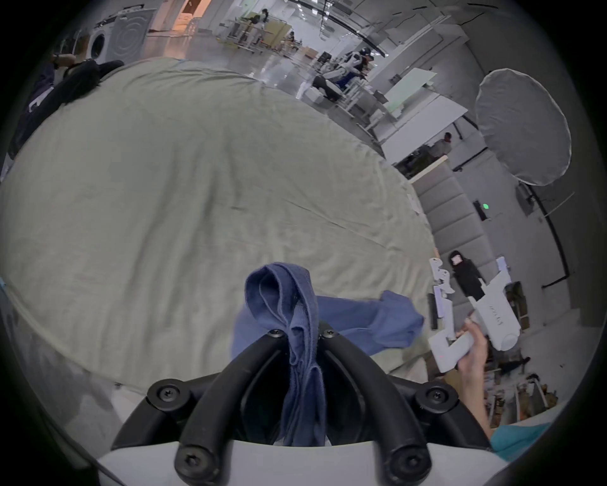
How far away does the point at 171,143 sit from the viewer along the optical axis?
27.8cm

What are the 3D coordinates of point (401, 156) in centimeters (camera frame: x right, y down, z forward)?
(163.0, -145.5, 249.0)

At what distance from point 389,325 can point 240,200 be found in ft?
1.430

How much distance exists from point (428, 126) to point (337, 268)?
10.625 ft

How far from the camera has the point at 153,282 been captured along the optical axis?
0.619ft

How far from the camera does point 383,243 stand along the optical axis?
1.862 feet

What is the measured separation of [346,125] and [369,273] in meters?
3.222

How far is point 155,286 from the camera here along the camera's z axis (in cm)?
18.9

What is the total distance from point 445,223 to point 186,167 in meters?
1.306

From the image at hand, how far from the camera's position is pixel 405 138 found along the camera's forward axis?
2526mm

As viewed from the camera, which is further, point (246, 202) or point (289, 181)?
point (289, 181)

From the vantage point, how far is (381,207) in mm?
679

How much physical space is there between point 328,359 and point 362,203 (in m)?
0.587

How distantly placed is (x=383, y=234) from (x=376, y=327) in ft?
1.101

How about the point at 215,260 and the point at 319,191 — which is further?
the point at 319,191

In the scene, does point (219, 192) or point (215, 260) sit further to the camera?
point (219, 192)

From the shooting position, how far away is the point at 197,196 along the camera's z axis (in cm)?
27.6

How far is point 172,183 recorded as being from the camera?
0.255m

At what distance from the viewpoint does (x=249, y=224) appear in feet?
1.037

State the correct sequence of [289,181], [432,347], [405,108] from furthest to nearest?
1. [405,108]
2. [289,181]
3. [432,347]

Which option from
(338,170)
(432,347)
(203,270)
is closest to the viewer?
(203,270)

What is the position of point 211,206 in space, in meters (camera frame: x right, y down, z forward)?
(-0.161, -0.065, 0.285)

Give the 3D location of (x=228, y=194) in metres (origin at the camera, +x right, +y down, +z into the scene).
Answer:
(-0.143, -0.093, 0.313)
